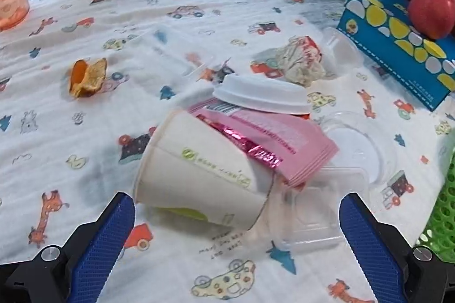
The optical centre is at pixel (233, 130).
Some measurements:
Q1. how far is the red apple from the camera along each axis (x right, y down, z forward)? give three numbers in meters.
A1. (0.279, -0.164, 0.298)

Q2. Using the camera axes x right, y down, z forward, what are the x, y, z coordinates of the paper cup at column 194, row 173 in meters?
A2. (-0.027, 0.033, 0.170)

